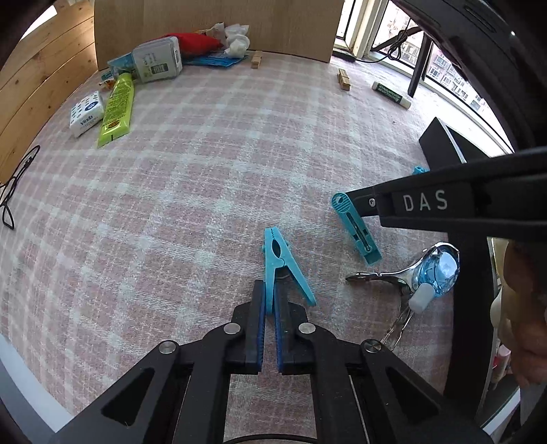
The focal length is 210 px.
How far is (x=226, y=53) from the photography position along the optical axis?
227 mm

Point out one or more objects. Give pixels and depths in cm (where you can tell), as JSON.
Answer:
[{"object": "small blue bottle", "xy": [434, 270], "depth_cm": 10.9}, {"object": "grey box", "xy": [157, 63]}, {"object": "blue clothespin", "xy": [279, 260], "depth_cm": 12.2}, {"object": "green tube", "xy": [116, 109], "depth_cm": 17.7}, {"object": "red pouch", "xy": [191, 43]}, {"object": "container wall", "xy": [468, 307]}]

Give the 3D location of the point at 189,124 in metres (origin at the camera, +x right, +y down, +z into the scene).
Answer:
(-0.081, -0.107, 0.178)

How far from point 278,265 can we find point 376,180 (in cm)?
12.2

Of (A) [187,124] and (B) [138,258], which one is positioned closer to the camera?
(B) [138,258]

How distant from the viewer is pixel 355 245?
143 millimetres

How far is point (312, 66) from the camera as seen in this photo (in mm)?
256

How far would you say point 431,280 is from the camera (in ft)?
0.35

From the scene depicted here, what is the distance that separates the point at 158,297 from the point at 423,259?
0.602ft

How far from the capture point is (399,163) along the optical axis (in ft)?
0.60

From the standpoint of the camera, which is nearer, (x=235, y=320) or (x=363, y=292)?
(x=235, y=320)

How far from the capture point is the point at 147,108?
0.19 metres

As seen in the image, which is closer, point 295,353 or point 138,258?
point 295,353

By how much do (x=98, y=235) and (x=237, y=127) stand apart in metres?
0.16

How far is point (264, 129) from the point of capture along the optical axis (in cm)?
18.0

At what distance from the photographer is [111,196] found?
0.466 feet

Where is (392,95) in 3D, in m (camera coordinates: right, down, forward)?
(0.190, -0.213, 0.235)

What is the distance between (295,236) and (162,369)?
0.11 meters
